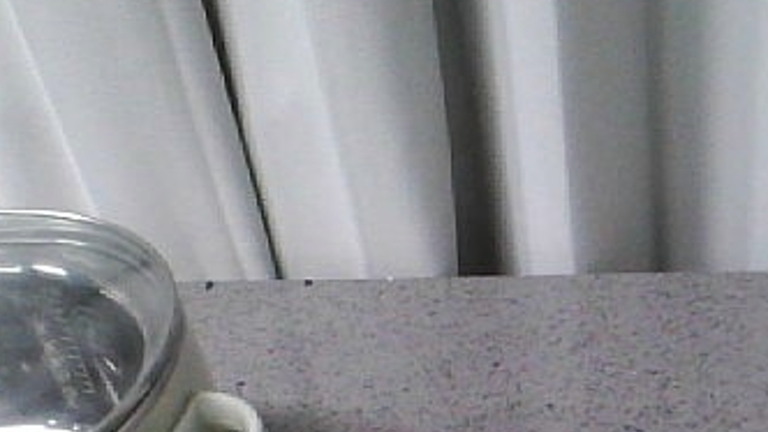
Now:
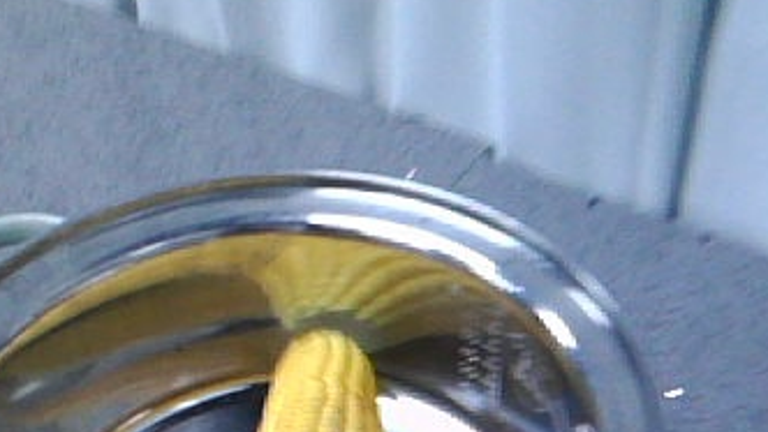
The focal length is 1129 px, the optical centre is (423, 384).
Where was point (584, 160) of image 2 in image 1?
[189, 255]
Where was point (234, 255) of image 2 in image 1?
out of view
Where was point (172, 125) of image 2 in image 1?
out of view
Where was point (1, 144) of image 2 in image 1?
out of view
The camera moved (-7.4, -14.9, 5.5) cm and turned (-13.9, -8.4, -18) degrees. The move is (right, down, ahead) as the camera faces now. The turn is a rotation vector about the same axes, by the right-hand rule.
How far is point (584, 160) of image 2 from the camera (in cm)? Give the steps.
Match in image 1: (189, 255)
Lens distortion: small
With the camera's turn undone = (189, 255) rotated by (13.9, 8.4, 18) degrees = (444, -72)
Shift in y = -72 - 160 = -232 px
Pixels from centre = -72 - 384 = -456 px
Depth = (focal length * move down - pixels from centre * move ahead) / shift = (1129 * (-14.9) - (-456) * 5.5) / (-232) = (-16822.1 - (-2508)) / (-232) = -14314.1 / (-232) = 61.7 cm
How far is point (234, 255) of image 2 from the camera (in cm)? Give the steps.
Match in image 1: out of view, so can't triangulate
Estimated depth ≈ 42.1 cm
